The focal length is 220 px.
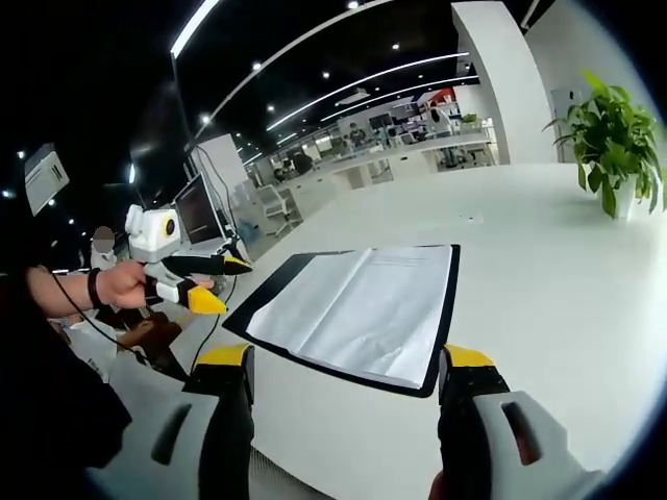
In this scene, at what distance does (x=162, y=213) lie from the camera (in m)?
0.214

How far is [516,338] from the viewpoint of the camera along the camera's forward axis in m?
0.196

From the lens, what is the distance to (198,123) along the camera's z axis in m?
2.990

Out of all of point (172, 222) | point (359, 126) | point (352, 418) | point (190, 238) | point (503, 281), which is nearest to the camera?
point (352, 418)

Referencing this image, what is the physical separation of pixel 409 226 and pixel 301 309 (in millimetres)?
356

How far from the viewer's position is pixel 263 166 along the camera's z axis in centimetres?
466.8

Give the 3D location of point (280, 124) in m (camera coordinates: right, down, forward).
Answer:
(-1.494, -3.206, 4.578)

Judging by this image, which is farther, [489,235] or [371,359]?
[489,235]

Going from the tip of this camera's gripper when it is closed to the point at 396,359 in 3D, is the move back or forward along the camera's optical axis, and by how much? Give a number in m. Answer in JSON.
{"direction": "forward", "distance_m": 0.110}

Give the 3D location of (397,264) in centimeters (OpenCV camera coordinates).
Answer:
(11.1, 1.8, 42.7)

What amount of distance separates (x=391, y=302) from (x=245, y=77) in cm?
376.0

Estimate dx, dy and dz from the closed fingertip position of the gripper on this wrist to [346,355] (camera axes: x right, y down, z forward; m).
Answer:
(0.002, 0.074, 0.151)

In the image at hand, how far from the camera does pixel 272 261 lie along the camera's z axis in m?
0.715

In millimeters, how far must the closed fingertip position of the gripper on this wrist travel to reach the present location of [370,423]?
142

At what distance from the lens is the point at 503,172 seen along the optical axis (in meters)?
0.695

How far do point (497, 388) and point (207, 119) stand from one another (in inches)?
186.14

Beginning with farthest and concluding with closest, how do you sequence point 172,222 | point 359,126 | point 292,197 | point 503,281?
point 359,126 → point 292,197 → point 503,281 → point 172,222

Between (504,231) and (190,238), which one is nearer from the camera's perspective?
(504,231)

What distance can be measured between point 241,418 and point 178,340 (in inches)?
25.44

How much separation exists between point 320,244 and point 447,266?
41.7cm

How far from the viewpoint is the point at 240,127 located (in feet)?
13.705

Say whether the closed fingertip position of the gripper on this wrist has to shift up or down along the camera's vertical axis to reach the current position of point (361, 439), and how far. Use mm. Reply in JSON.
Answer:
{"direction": "down", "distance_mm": 136}

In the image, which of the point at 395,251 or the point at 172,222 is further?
the point at 395,251

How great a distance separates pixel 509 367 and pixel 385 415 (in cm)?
15.3

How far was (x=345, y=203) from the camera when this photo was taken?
1.023m

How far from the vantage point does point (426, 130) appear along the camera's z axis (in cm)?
401.4

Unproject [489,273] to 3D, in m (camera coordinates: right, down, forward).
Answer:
(0.250, 0.031, 0.312)
